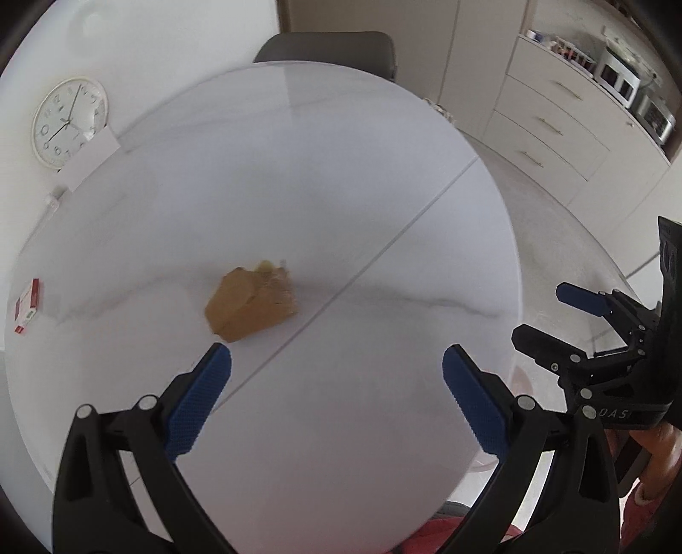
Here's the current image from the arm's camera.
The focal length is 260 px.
In this image, the depth of point x=226, y=431 is roughly 23.8 centimeters.
The scene depth at point x=382, y=200 is 36.0 centimeters.
The depth of point x=416, y=358 is 27.0 centimeters.
